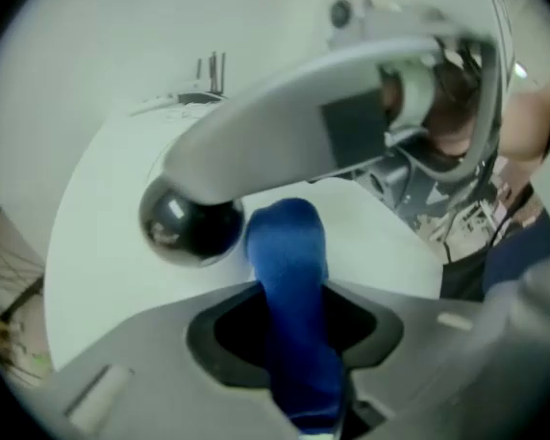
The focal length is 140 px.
(1) Find how much deeper the surface at column 317, row 186 is than the surface at column 245, row 204 in this image. Answer in centimetres. Digits only.
Solution: 5.0
(2) If I'm looking through this camera, how far away is the soft cloth near column 285, row 244? Answer in centimetres. Digits only.
Solution: 10.3
(3) The surface at column 370, row 249 — depth? Answer in centimetres. Digits only.
Solution: 18.7
(4) Estimate depth: the surface at column 156, row 164. Answer in centimetres. Digits only.
Solution: 22.5
(5) what depth is the surface at column 173, row 279 at
Answer in centimetres. Digits only.
Solution: 13.0
(6) Estimate depth: the surface at column 273, row 262. Answer in centimetres. Digits only.
Solution: 10.1
